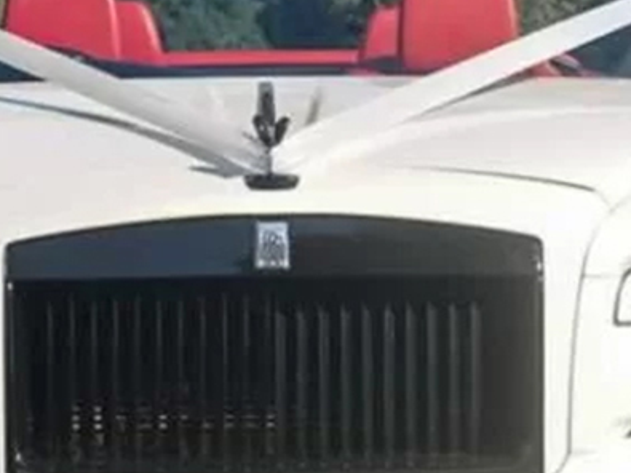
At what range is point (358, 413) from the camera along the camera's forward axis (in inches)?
218

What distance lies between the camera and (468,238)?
5535mm

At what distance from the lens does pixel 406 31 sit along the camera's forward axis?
7096 mm

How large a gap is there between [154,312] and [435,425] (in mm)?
439

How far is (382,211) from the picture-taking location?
18.2 feet

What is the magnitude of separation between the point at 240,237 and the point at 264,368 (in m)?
0.19

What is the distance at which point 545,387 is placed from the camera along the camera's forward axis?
550 cm

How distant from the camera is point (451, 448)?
18.1 ft

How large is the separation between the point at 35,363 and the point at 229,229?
1.12 ft

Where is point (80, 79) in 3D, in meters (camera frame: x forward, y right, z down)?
(6.61, -0.41, -0.27)

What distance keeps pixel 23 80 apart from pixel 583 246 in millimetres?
1562

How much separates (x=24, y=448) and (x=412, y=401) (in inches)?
22.2

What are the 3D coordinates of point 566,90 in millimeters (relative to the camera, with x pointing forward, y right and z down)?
(6675, 437, -255)

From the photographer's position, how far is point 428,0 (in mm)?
7102

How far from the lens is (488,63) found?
658 centimetres

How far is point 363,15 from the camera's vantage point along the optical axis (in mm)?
7588

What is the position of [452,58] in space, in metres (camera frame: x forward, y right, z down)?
(7.03, 0.25, -0.33)
